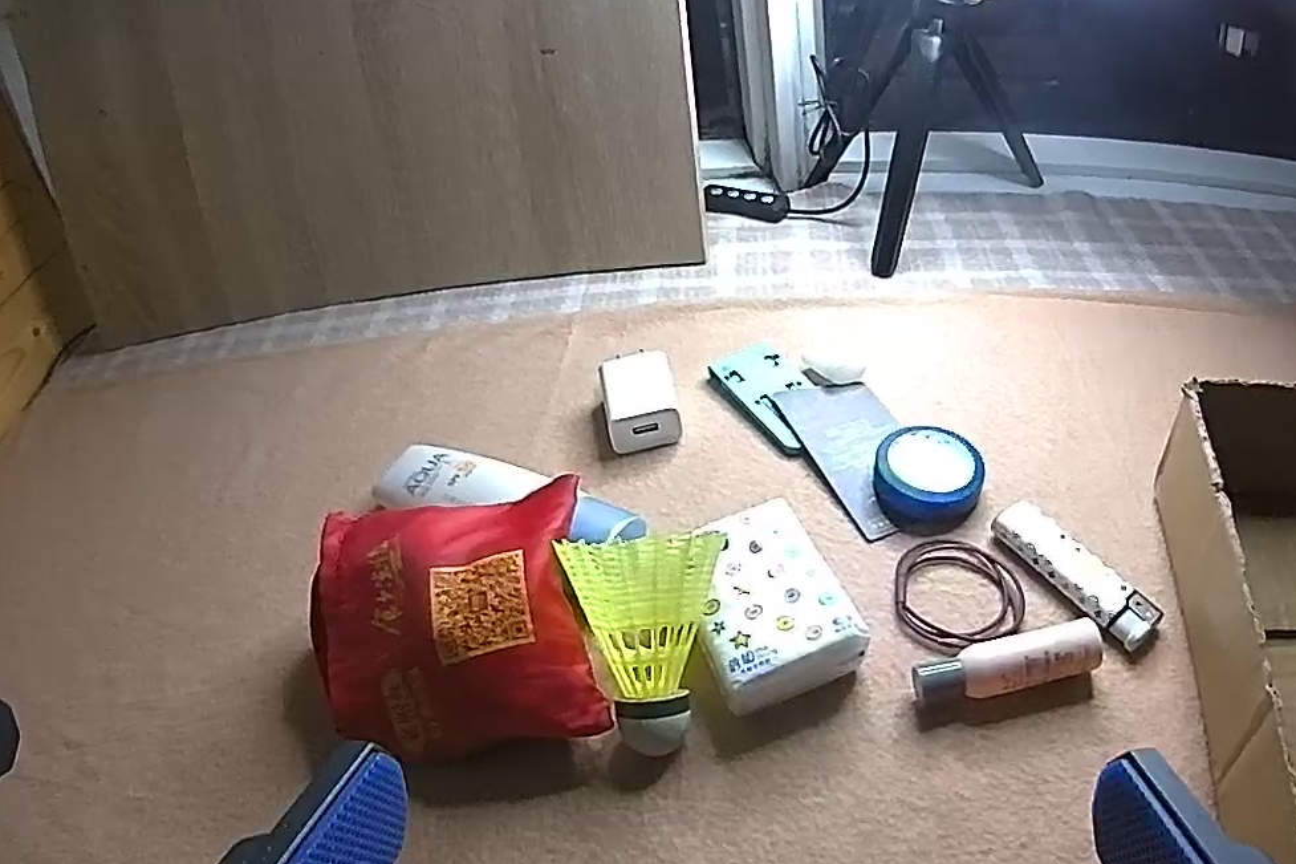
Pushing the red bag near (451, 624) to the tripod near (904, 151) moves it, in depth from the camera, farther
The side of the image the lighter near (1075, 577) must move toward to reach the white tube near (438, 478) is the left.
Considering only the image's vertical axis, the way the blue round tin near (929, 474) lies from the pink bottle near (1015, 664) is up.
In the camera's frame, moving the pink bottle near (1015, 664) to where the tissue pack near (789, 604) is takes 8 centimetres to the left, 2 centimetres up and 2 centimetres forward.
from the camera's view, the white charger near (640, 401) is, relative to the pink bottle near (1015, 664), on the left.
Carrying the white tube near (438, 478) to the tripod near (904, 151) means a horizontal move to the right in the frame.
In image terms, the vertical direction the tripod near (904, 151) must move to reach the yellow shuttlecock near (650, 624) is down.
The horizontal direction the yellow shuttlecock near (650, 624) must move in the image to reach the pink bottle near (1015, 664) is right.
